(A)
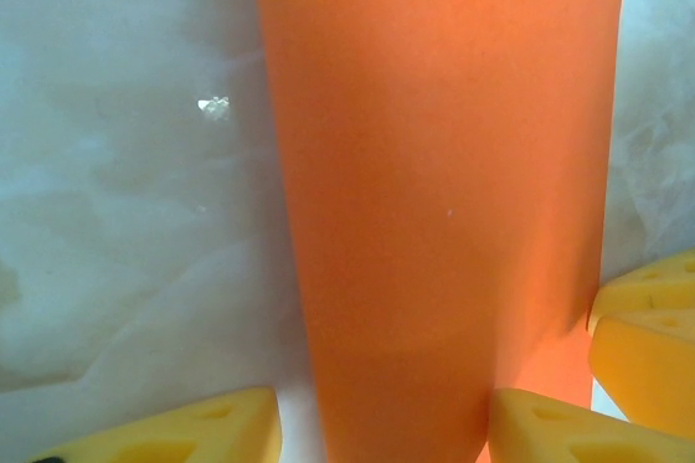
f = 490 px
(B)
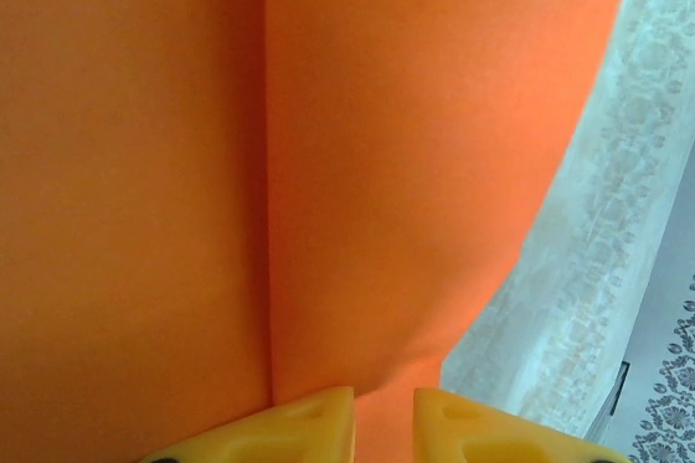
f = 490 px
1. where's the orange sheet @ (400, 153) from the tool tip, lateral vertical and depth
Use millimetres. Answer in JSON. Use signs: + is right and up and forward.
{"right_mm": 3, "up_mm": 47, "forward_mm": 11}
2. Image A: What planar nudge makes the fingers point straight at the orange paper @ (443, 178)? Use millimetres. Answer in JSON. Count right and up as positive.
{"right_mm": 11, "up_mm": 41}
